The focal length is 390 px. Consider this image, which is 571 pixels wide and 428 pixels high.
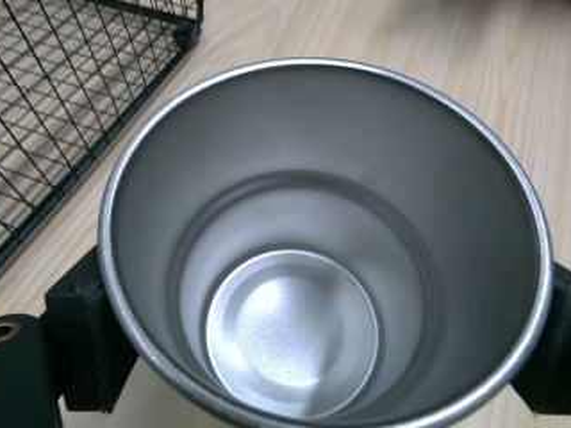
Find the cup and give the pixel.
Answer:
(320, 259)

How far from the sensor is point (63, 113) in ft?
0.73

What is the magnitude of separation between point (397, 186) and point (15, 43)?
0.929 ft

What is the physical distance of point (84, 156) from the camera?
0.630 ft

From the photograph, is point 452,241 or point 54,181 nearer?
point 452,241

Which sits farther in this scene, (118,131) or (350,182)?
(118,131)

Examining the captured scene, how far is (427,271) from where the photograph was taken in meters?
0.09

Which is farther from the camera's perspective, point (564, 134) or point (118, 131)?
point (564, 134)

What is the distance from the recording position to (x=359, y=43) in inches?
10.77

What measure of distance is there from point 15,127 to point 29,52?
7.0 cm

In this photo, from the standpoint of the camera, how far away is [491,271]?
0.237 ft

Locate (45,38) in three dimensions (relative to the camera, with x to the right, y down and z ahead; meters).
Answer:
(-0.163, -0.120, 0.255)

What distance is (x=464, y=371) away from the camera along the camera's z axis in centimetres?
6.2

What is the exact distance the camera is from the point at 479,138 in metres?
0.08

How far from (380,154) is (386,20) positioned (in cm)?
24.2

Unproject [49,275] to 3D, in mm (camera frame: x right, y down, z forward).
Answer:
(-106, 28, 168)

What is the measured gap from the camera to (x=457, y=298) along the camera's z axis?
0.08m

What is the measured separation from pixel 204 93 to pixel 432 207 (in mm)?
56
